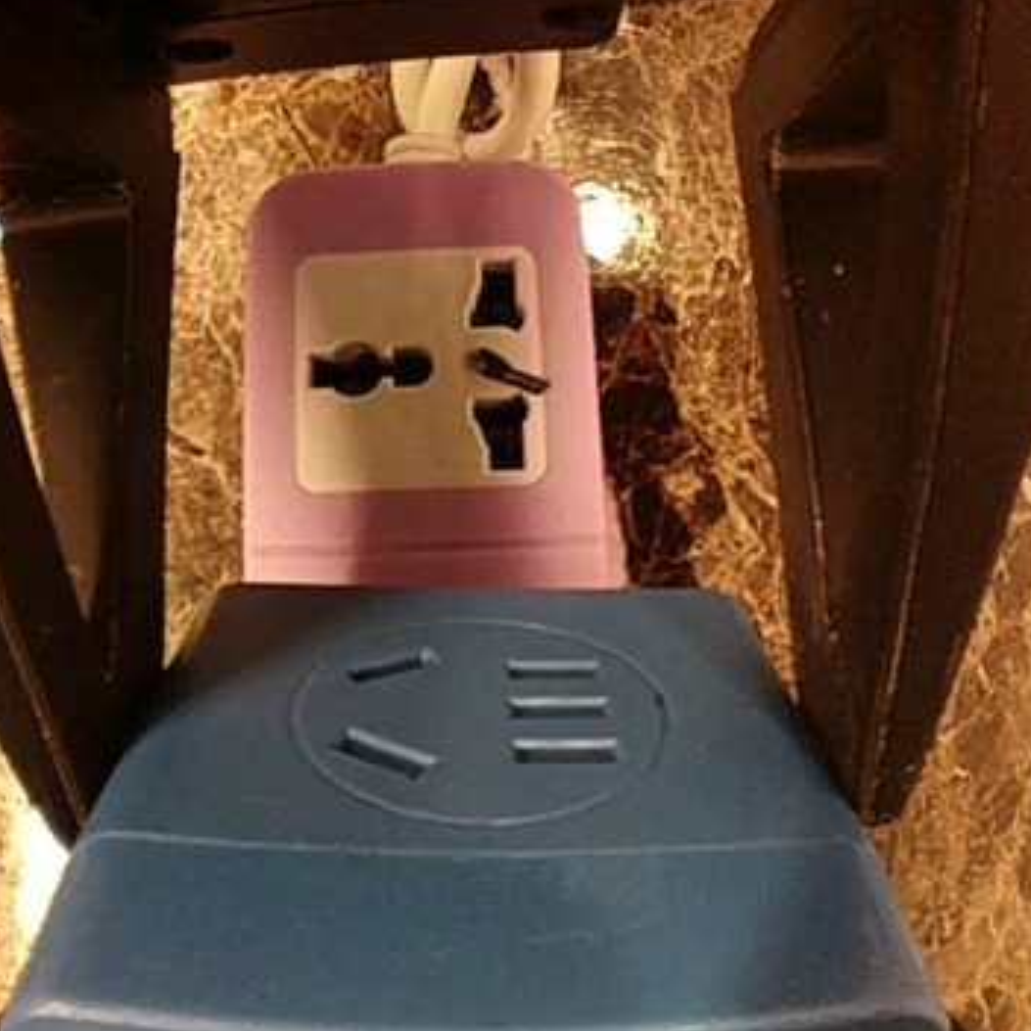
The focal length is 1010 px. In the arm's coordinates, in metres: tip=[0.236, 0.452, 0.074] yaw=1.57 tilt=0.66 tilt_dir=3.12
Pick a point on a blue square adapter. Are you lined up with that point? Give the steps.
Blue square adapter: at (436, 862)
Where the gripper would land if lowered vertically: (471, 842)
Offset right in the image: about -0.002 m
Offset up in the image: about 0.016 m
Image right, in the arm's axes = (cos(yaw), sin(yaw)) = (cos(1.57), sin(1.57)) = (0.001, 1.000)
Image up, in the arm's axes = (-sin(yaw), cos(yaw)) = (-1.000, 0.001)
Move = offset right * image right + offset up * image up = -0.002 * (0.001, 1.000) + 0.016 * (-1.000, 0.001) = (-0.016, -0.002) m
New position = tip + move = (0.236, 0.452) + (-0.016, -0.002) = (0.220, 0.450) m
Length of the move = sqrt((-0.016)^2 + (-0.002)^2) = 0.016 m
Lined up (within 0.02 m)? 0.016 < 0.02, so yes
